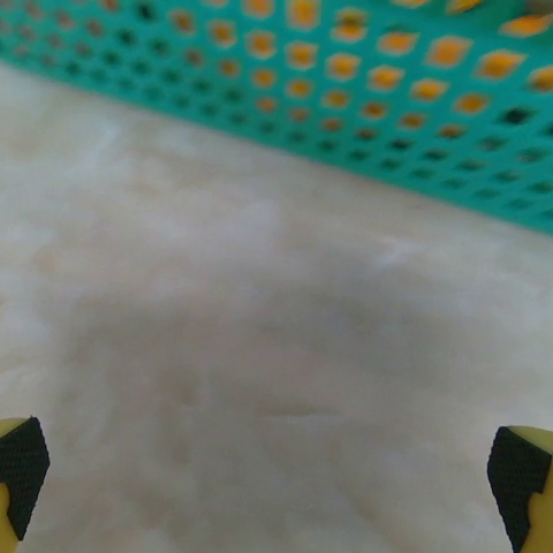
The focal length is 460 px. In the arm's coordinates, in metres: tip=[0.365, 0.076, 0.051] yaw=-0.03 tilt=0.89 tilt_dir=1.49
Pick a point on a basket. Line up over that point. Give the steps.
Basket: pixel (364, 104)
Going straight down, the gripper lands at: (259, 458)
Gap right in the image ≈ 0.026 m
Gap up in the image ≈ 0.089 m
Image right, in the arm's axes = (cos(yaw), sin(yaw)) = (cos(-0.03), sin(-0.03)) = (1.000, -0.030)
Image up, in the arm's axes = (-sin(yaw), cos(yaw)) = (0.030, 1.000)
Move = gap right × image right + gap up × image up = 0.026 × (1.000, -0.030) + 0.089 × (0.030, 1.000) = (0.029, 0.088) m
New position = tip + move = (0.365, 0.076) + (0.029, 0.088) = (0.394, 0.164) m
Distance to move = √(0.029² + 0.088²) = 0.093 m
Lined up before moving (within 0.02 m)? 0.093 ≥ 0.02, so no
